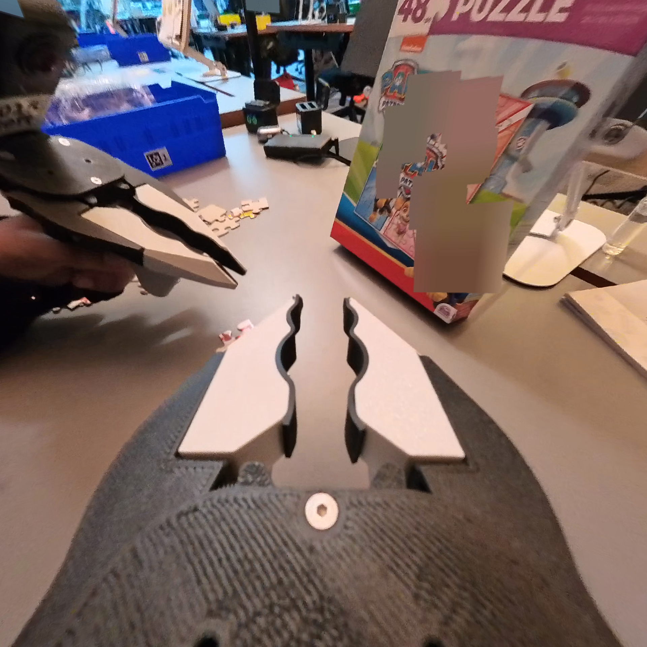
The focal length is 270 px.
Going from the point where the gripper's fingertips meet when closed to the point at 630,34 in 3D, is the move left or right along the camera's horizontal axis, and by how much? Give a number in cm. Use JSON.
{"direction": "right", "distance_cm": 15.5}

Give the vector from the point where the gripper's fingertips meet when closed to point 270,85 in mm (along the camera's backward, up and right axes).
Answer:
(-463, 524, -121)

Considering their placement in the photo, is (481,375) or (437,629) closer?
(437,629)

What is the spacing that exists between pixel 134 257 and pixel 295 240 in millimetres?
209

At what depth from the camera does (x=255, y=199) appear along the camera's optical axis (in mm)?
440

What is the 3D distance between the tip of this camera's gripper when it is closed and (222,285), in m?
0.10

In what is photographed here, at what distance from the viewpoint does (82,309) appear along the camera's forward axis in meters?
0.29

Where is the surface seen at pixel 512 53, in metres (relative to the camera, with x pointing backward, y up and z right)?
(-0.173, 0.172, 0.120)

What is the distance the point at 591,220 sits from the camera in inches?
14.23

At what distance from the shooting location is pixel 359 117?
2835 mm

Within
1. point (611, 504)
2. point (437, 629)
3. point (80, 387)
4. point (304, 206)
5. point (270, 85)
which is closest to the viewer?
point (437, 629)

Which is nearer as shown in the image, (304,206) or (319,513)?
(319,513)

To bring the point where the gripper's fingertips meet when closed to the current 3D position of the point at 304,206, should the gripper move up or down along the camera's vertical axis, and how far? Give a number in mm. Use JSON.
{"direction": "up", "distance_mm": 167}

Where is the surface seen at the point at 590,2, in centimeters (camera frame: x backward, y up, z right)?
(-14.5, 17.1, 14.2)

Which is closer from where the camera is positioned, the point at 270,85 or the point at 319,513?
the point at 319,513

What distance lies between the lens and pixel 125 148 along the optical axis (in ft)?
1.50

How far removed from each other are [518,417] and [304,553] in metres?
0.22

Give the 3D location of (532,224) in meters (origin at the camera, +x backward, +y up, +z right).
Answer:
(-0.205, 0.075, 0.158)

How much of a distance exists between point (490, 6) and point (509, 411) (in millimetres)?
276

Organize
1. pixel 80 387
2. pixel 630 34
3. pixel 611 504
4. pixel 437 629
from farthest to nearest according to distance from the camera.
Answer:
1. pixel 80 387
2. pixel 611 504
3. pixel 630 34
4. pixel 437 629

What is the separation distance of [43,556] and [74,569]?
0.641 ft

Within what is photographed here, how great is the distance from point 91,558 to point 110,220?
0.20m

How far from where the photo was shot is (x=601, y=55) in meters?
0.14

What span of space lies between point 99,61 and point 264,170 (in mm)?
1732

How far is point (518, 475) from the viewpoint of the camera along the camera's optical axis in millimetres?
59

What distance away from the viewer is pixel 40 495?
18.2cm

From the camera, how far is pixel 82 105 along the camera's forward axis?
0.51 metres
